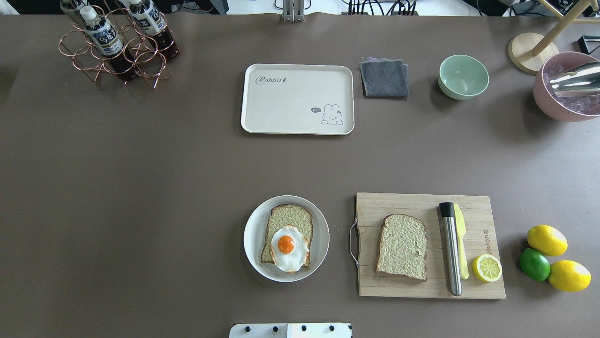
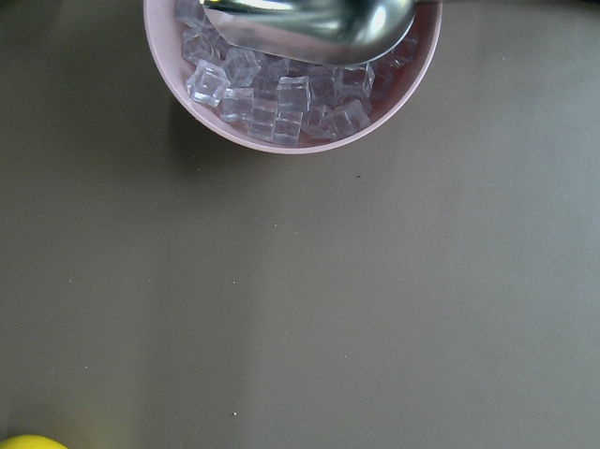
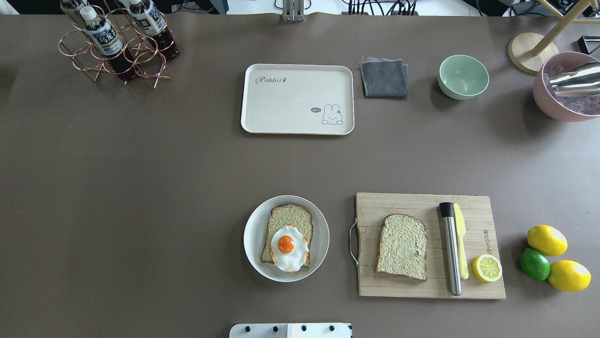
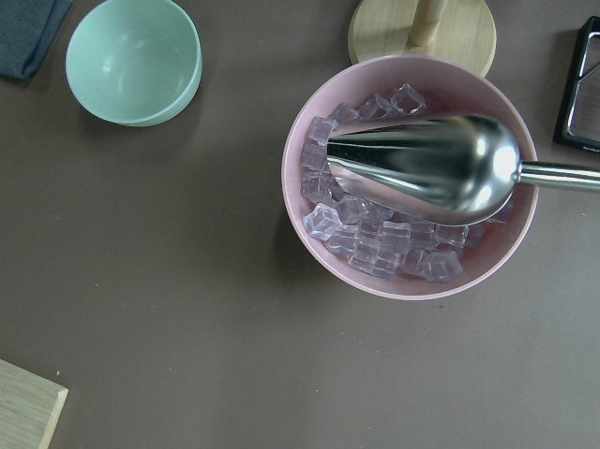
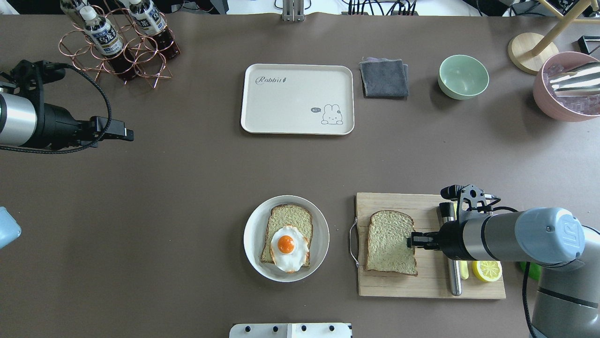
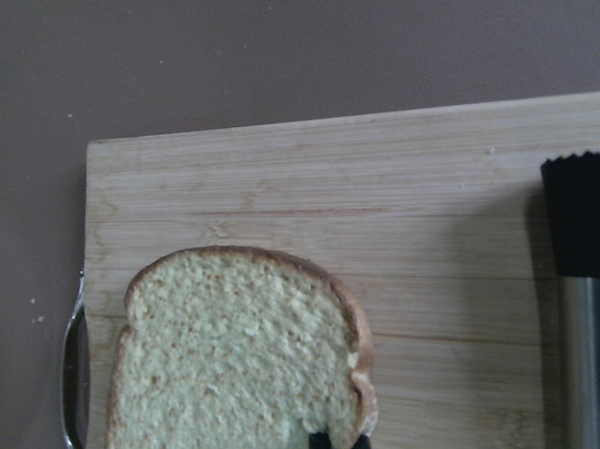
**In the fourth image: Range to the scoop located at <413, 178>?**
The depth of the scoop located at <413, 178> is 33.7 cm.

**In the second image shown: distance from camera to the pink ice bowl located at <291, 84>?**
The range from the camera to the pink ice bowl located at <291, 84> is 32.7 cm.

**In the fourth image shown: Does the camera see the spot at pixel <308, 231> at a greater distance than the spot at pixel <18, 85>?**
No

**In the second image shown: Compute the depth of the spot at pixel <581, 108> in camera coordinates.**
The spot at pixel <581, 108> sits 38.0 cm from the camera.

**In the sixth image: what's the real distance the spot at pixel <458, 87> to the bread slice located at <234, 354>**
The distance from the spot at pixel <458, 87> to the bread slice located at <234, 354> is 14.0 cm.

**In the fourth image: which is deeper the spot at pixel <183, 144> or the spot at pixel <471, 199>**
Comparing the spot at pixel <183, 144> with the spot at pixel <471, 199>, the object at greater depth is the spot at pixel <183, 144>.

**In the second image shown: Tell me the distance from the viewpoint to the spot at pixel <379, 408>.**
Relative to the camera, the spot at pixel <379, 408> sits at a depth of 38.2 cm.

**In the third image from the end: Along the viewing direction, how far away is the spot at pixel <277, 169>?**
The spot at pixel <277, 169> lies at roughly 45.0 cm from the camera.

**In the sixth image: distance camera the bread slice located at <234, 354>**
The z-distance from the camera to the bread slice located at <234, 354> is 15.6 cm.

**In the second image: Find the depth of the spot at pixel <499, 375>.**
The range from the camera to the spot at pixel <499, 375> is 38.0 cm.

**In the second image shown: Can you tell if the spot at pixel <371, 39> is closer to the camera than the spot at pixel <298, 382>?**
Yes

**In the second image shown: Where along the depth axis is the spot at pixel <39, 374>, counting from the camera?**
The spot at pixel <39, 374> is at a depth of 38.6 cm.

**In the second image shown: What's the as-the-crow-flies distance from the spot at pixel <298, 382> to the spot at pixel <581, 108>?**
Straight-line distance, the spot at pixel <298, 382> to the spot at pixel <581, 108>: 34.8 cm.

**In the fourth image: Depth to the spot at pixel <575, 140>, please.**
Relative to the camera, the spot at pixel <575, 140> sits at a depth of 41.7 cm.

